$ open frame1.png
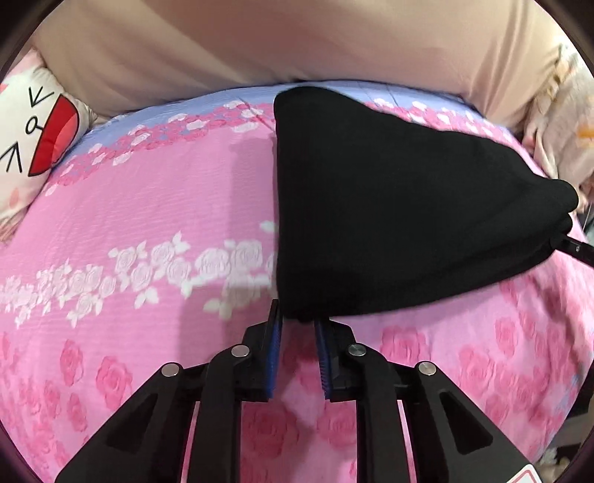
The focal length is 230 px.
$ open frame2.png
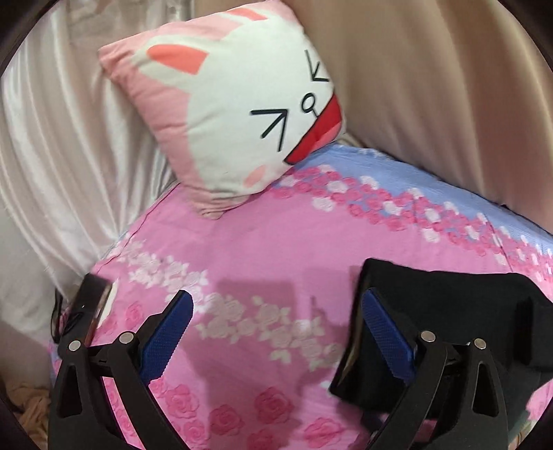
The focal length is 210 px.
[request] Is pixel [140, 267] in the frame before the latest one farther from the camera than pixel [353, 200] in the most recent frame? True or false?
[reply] false
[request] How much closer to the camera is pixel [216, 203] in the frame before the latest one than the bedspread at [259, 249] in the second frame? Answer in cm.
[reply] 9 cm
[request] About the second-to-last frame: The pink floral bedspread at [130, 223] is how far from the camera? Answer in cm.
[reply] 17 cm
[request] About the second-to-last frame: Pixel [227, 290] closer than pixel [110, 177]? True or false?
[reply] true
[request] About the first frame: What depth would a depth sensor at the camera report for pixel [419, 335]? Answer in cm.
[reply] 12 cm
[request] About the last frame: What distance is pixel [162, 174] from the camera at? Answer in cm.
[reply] 36 cm
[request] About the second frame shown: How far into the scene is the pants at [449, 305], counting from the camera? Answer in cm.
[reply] 17 cm
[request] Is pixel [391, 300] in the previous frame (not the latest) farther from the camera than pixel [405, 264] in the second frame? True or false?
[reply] false
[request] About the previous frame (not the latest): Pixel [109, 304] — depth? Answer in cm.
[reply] 13 cm
